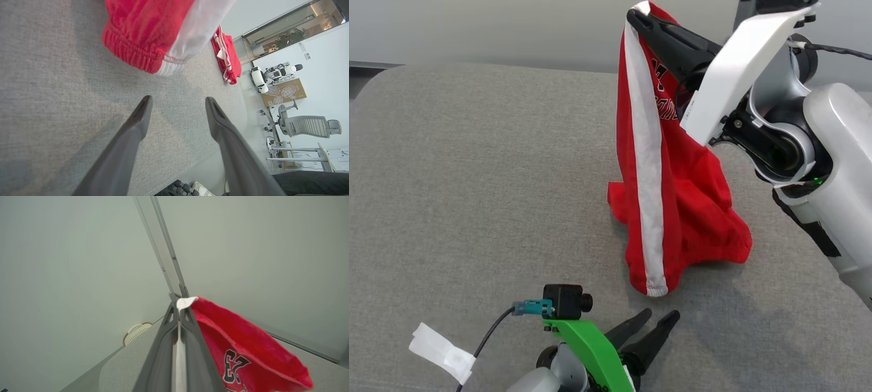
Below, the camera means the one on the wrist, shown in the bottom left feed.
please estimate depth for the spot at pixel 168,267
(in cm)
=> 101.8 centimeters
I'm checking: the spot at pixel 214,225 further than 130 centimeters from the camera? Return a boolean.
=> False
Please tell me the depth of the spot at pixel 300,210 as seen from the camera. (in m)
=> 0.368 meters
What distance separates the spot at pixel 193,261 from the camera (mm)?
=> 857 millimeters
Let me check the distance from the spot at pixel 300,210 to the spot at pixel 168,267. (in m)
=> 0.768 meters
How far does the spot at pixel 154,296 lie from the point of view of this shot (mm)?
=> 1008 millimeters
